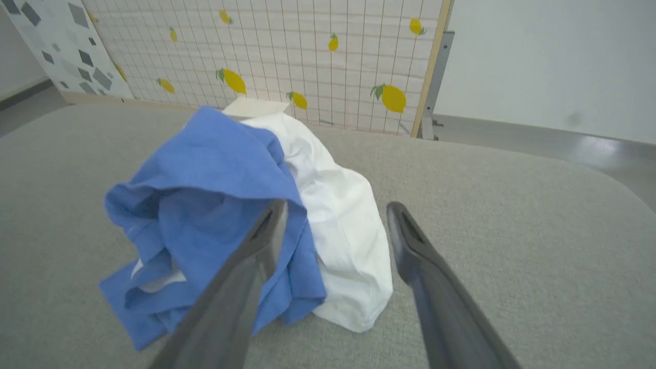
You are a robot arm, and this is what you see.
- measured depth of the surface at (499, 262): 9.0 inches
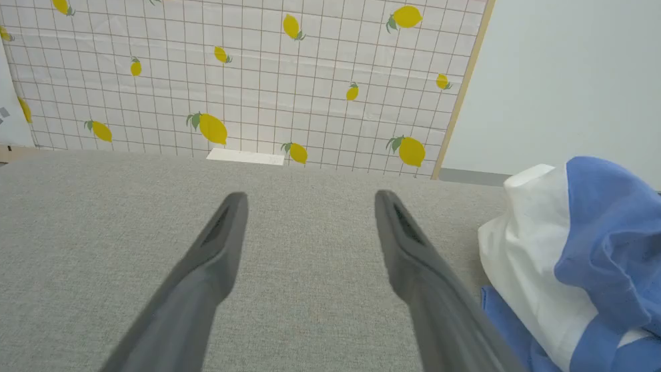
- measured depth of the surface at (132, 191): 13.5 inches
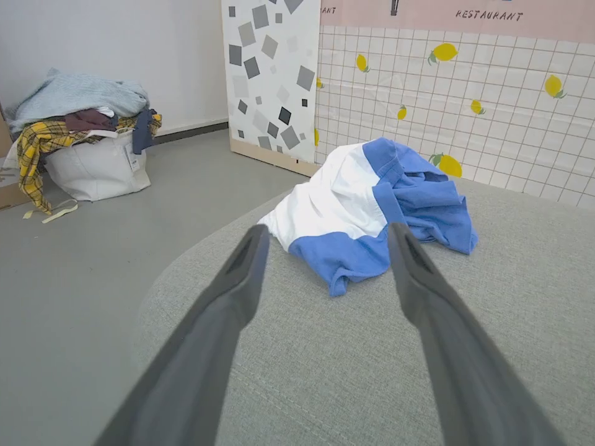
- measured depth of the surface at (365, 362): 9.4 inches
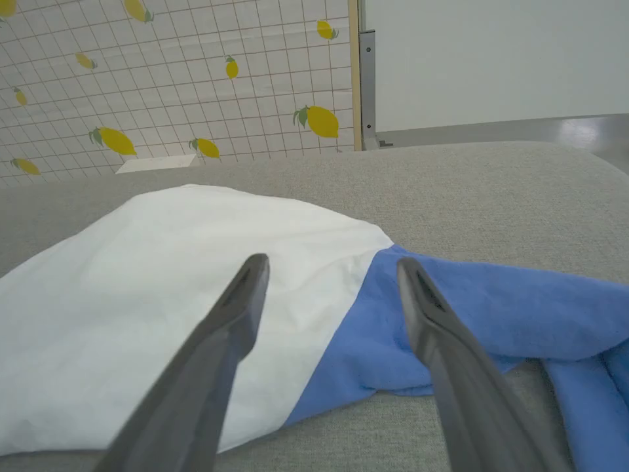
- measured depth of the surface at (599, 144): 39.0 inches
